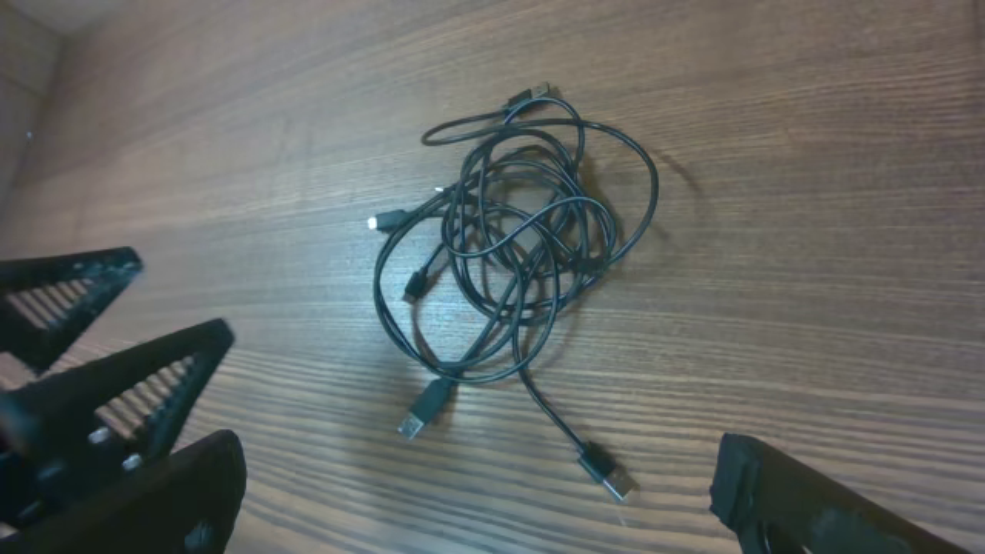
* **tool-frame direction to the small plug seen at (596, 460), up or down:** down
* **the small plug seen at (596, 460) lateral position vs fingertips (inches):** 2.2 right
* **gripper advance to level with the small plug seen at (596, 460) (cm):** 12.3
